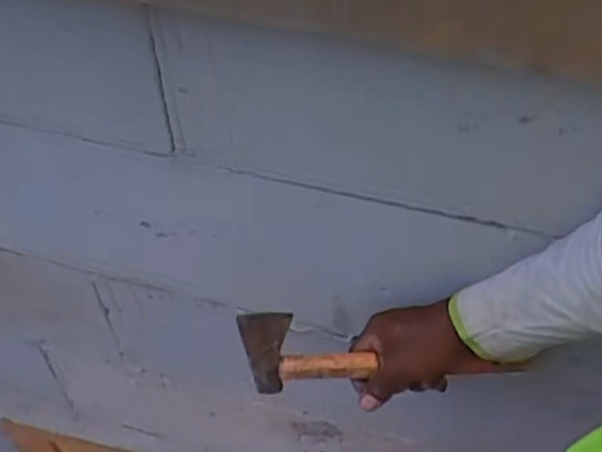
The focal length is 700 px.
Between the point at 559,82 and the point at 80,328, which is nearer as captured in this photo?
the point at 559,82

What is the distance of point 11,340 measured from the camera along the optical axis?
40.19 inches

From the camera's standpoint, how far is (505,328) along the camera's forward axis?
0.560 m

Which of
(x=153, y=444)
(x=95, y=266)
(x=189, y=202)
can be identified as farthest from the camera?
(x=153, y=444)

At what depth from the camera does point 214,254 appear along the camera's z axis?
2.354 feet

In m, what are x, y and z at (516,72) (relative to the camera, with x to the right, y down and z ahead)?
(0.142, -0.101, 0.456)

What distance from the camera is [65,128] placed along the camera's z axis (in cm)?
64.8

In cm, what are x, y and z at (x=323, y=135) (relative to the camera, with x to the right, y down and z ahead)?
(1.8, -7.2, 55.5)

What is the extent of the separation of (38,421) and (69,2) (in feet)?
2.832

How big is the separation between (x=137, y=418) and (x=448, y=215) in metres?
0.701

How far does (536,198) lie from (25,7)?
1.374 ft

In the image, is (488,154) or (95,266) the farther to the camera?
(95,266)

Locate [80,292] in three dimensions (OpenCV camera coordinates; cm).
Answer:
(-26.4, 8.0, 85.2)

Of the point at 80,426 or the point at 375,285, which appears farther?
the point at 80,426

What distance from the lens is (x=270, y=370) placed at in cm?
63.8

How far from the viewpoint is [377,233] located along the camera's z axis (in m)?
0.628

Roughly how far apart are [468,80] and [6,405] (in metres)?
1.023

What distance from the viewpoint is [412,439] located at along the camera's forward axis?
90.3 centimetres

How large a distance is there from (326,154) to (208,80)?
0.111 m

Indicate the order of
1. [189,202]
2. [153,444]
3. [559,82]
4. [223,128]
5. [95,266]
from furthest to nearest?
1. [153,444]
2. [95,266]
3. [189,202]
4. [223,128]
5. [559,82]

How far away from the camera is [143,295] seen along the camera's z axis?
0.820 m

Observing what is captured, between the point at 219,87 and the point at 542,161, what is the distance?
0.251m

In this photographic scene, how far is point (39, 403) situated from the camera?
1.147m
